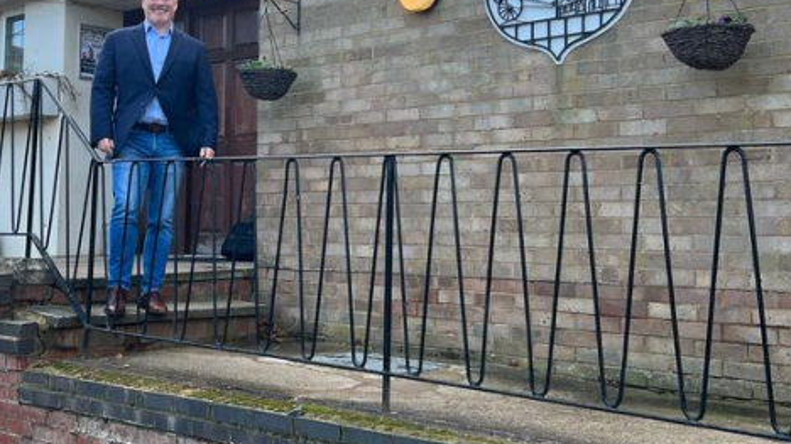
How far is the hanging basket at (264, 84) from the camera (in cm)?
643.8
